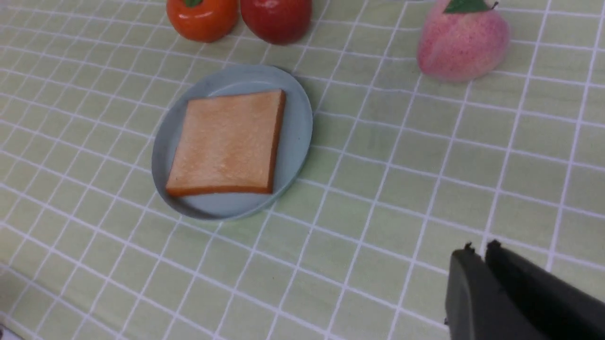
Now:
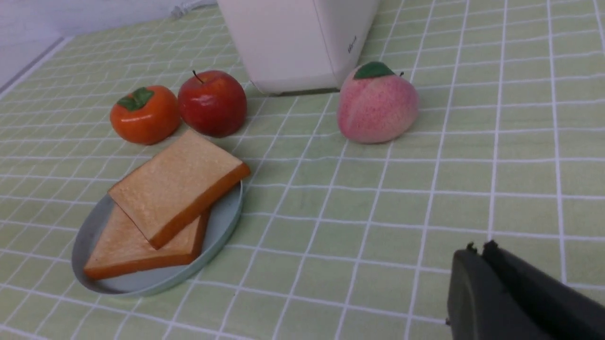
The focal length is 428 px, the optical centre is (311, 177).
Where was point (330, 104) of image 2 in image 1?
[404, 16]
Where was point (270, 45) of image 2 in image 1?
out of view
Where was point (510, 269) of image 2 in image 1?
on the gripper
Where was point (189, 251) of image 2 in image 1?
[264, 184]
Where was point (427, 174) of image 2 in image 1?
[507, 127]
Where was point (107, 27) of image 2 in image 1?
out of view
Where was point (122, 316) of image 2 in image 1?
[207, 236]
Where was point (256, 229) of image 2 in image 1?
[325, 165]
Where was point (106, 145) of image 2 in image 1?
[160, 35]
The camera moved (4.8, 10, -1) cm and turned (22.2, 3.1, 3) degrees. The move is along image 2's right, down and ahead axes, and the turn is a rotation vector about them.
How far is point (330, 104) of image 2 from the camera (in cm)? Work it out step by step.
In image 1: (404, 16)
Lens distortion: small
With the camera's turn undone = (404, 16) rotated by (-22.2, -3.1, -3) degrees = (371, 186)
Shift in y = 186 - 104 = 82 px
Pixels from centre = 186 - 177 = 9 px
Depth = (focal length · move down - pixels from centre · move ahead) / shift = (428 · 10 - 9 · (-1)) / 82 = (4280 - (-9)) / 82 = 4289 / 82 = 52.3 cm
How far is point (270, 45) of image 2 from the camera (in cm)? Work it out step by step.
In image 1: out of view, so can't triangulate
Estimated depth ≈ 48.1 cm
